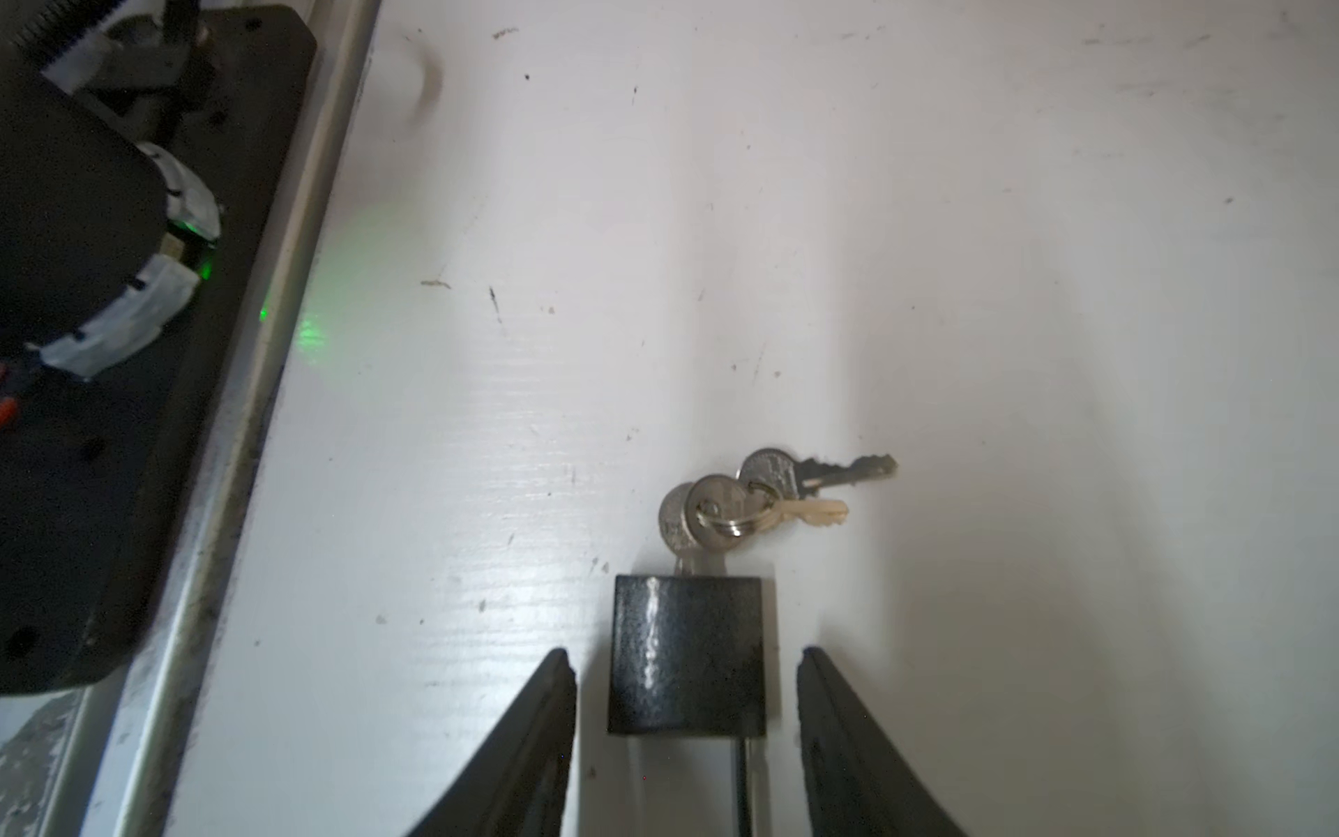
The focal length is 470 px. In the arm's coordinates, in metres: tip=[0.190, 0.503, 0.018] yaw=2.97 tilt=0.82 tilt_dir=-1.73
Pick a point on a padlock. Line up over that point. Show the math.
Padlock: at (687, 637)
Where the gripper would land: (681, 674)
Error right in the picture: about 0.001 m
Error up in the picture: about 0.006 m
Picture right, in the arm's axes = (cos(yaw), sin(yaw)) = (cos(2.97), sin(2.97)) = (-0.985, 0.171)
Picture up, in the arm's axes = (-sin(yaw), cos(yaw)) = (-0.171, -0.985)
Move = error right * picture right + error up * picture up = 0.001 * (-0.985, 0.171) + 0.006 * (-0.171, -0.985) = (-0.002, -0.006) m
Target = tip + move = (0.190, 0.503) + (-0.002, -0.006) = (0.188, 0.497) m
Length of the move = sqrt((-0.002)^2 + (-0.006)^2) = 0.006 m
Already lined up (within 0.02 m)? 0.006 < 0.02, so yes
